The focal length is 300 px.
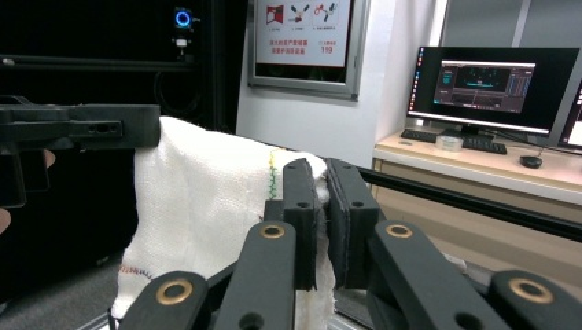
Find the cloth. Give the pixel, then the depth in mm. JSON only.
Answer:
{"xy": [199, 206], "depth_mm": 168}

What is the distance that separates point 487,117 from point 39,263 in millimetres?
2096

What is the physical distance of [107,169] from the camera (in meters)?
1.37

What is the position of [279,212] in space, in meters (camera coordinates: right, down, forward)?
(-0.003, 0.014, 0.090)

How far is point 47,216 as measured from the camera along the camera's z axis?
1.23 meters

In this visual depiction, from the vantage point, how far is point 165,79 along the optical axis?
1332 millimetres

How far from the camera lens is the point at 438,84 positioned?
1.48 metres

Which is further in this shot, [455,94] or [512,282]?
[455,94]

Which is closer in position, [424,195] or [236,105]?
[424,195]

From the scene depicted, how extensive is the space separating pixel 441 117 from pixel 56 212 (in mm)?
1828

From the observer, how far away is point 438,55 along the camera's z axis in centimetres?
145.4

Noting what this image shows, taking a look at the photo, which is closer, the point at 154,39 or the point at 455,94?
the point at 154,39

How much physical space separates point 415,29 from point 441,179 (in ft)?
2.37

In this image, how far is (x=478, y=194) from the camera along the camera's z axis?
111.6 cm

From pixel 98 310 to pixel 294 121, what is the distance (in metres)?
1.22

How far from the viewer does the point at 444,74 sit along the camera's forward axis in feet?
4.78

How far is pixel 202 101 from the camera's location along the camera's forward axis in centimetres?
141.7

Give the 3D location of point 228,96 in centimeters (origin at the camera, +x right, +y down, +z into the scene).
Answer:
(-29.1, -31.8, 140.2)
